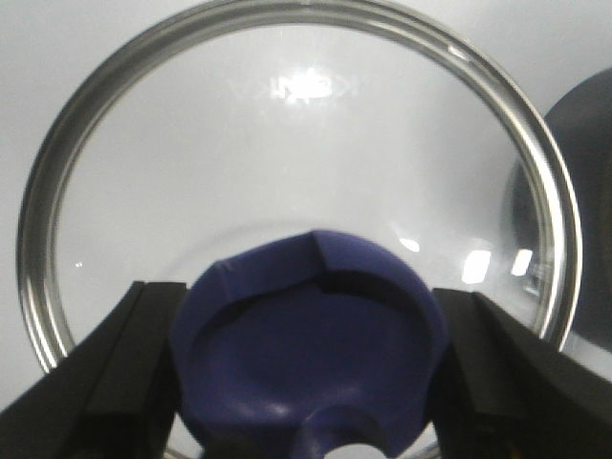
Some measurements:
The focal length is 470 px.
[request] Which is farther out, the spot at pixel 49,286 or the spot at pixel 588,142?
[reply] The spot at pixel 588,142.
[request] How far is the spot at pixel 54,157 from me, looking through this camera? In centimetres, please. A rough figure will do.
[reply] 15 centimeters.
[request] Is the spot at pixel 149,149 located more distant from the camera compared to the spot at pixel 528,437?
[reply] Yep.
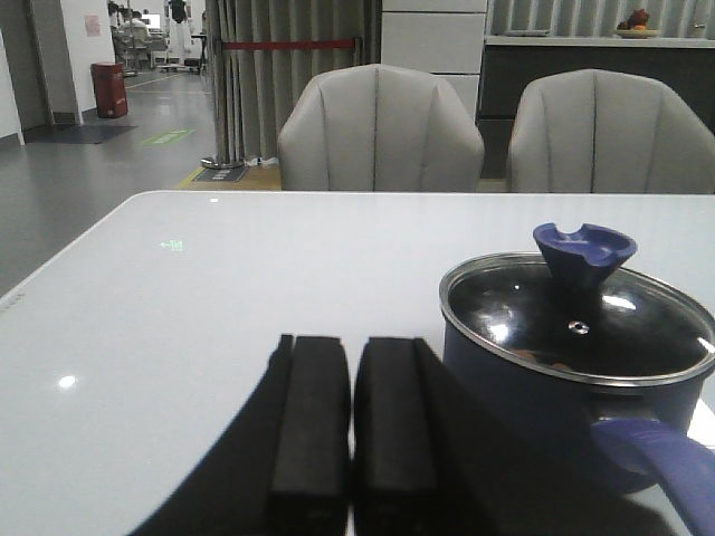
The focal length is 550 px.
[request] Which is farther out, the spot at pixel 430,121 or the spot at pixel 491,484?
[reply] The spot at pixel 430,121.
[request] How far is the spot at pixel 333,487 from me, looking through this camera? In centimetres, please. A rough figure will do.
[reply] 7 centimeters.
[request] Is the spot at pixel 398,126 located more distant from the camera compared to the spot at pixel 313,482?
[reply] Yep.
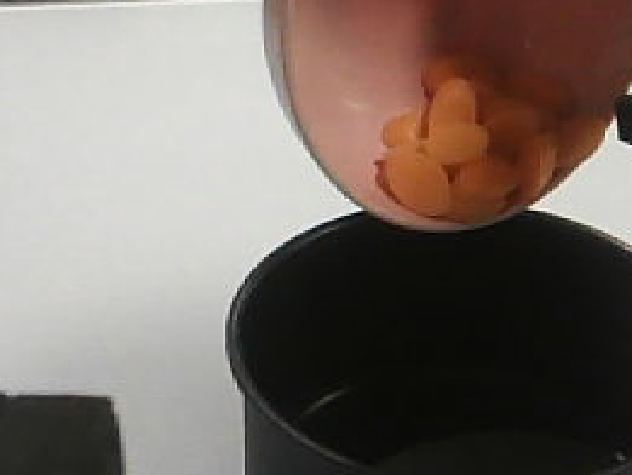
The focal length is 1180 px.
[request] Which is farther out, the spot at pixel 216,362 or the spot at pixel 463,144?
[reply] The spot at pixel 216,362.
[request] How far is the spot at pixel 1,243 from me, looking through this camera? In centimetres, please. A rough figure will do.
[reply] 62 centimeters.
[request] Is the spot at pixel 606,347 located more distant from the camera compared to the spot at pixel 267,236?
[reply] Nope.
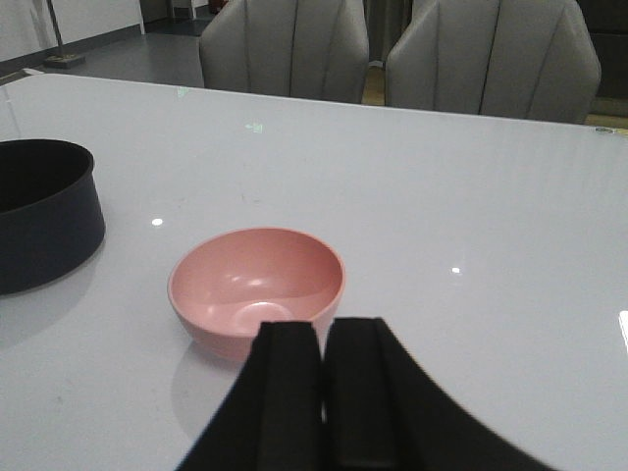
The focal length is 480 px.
[request] Which is farther out, the spot at pixel 189,133 or the spot at pixel 352,248?
[reply] The spot at pixel 189,133.
[request] How far is the spot at pixel 330,362 from me, looking through this camera? In centimetres, please. A rough figure will do.
[reply] 9 centimeters.
[request] Is the spot at pixel 187,365 located more distant from the camera compared to the spot at pixel 549,109?
[reply] Nope.
